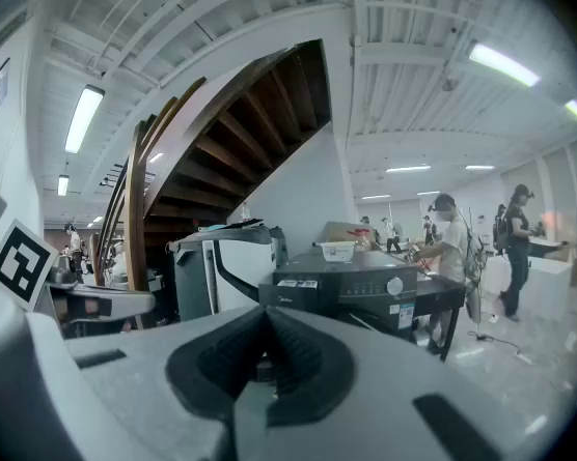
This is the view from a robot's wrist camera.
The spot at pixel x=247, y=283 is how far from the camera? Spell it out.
eighty-four centimetres
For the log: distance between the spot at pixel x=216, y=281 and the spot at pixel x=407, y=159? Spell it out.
four hundred fifty-two centimetres
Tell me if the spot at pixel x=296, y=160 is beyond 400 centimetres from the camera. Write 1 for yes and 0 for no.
0
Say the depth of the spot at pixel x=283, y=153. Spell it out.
one hundred ninety-one centimetres
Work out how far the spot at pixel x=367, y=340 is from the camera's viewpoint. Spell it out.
six centimetres
